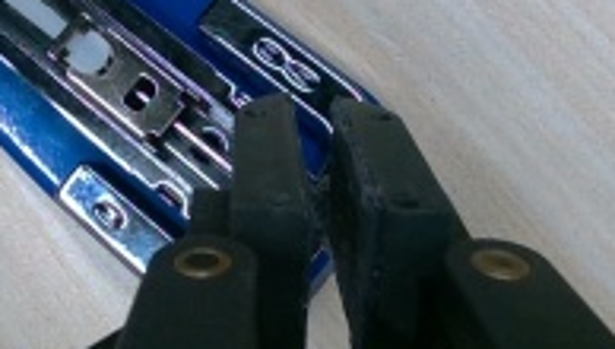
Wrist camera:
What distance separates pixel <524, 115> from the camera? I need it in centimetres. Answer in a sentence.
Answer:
Along the camera's viewing axis, pixel <524, 115> is 14.4cm out.
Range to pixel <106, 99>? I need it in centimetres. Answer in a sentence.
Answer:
The scene depth at pixel <106, 99> is 13.8cm.
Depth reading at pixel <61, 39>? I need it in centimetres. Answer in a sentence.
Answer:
Pixel <61, 39> appears at a camera distance of 13.7cm.
